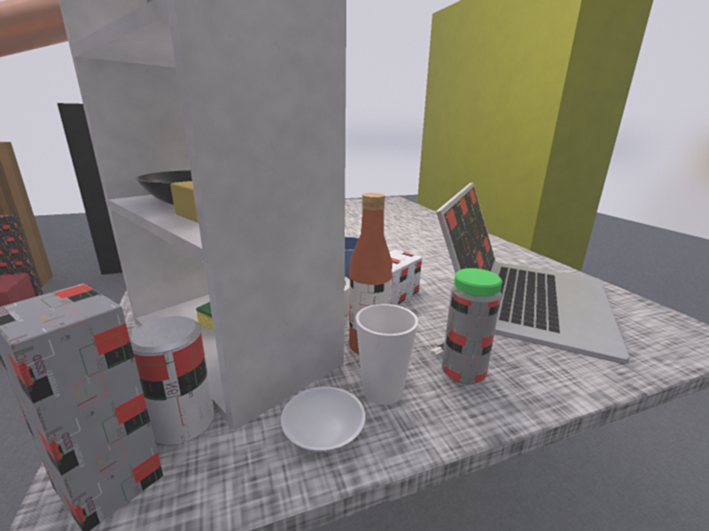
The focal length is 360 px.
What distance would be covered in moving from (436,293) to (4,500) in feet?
4.480

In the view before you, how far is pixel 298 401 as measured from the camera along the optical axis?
0.421 metres

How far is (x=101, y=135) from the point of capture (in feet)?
1.640

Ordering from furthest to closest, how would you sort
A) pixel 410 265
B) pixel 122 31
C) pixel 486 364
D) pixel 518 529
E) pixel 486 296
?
pixel 518 529, pixel 410 265, pixel 486 364, pixel 486 296, pixel 122 31

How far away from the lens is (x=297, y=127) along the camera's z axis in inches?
14.03

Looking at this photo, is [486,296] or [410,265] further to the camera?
[410,265]

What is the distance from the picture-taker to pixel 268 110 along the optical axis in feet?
1.080

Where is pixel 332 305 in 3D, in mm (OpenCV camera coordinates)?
(-28, 51, 466)

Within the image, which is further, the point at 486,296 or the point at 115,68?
the point at 115,68

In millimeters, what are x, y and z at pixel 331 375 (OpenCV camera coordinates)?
(-32, 149, 492)

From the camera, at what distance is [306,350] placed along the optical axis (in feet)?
1.483

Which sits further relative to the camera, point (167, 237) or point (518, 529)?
point (518, 529)

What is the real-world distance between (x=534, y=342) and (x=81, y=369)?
57.1cm

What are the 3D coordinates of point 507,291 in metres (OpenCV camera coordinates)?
(0.301, 0.051, 0.718)

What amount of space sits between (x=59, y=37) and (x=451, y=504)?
144.0 centimetres

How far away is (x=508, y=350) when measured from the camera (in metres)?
0.555

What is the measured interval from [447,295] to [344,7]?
0.522 meters

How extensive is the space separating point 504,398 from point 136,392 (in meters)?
0.405

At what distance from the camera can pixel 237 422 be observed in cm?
40.2

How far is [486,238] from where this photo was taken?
83.4 centimetres

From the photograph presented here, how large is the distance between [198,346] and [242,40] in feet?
0.927

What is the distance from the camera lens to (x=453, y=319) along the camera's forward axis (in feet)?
1.503

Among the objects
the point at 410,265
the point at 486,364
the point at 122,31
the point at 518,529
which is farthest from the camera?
the point at 518,529
